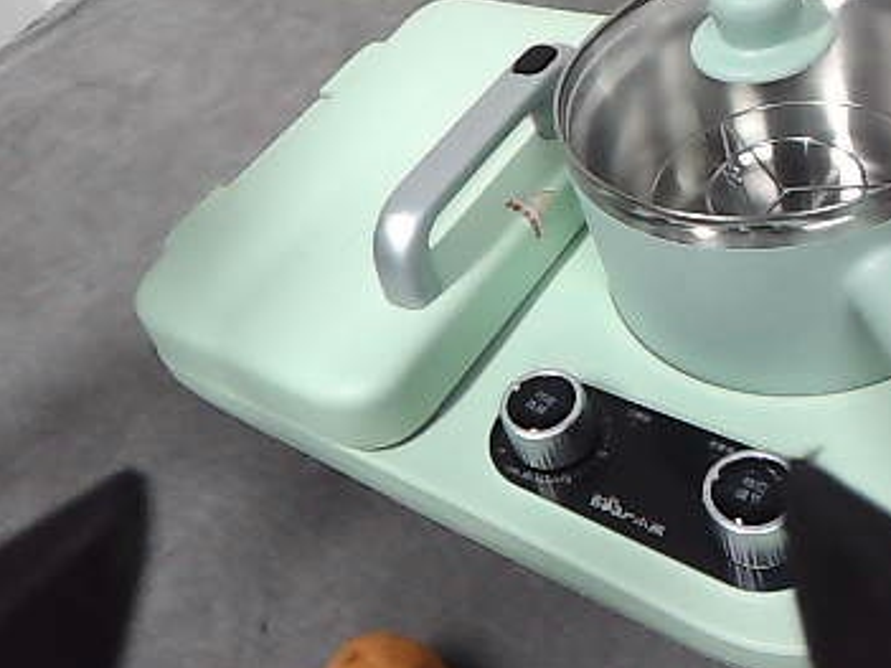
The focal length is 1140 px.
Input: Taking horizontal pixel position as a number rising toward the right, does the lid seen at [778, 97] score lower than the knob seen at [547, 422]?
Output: No.
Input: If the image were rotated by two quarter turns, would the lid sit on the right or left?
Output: Left.
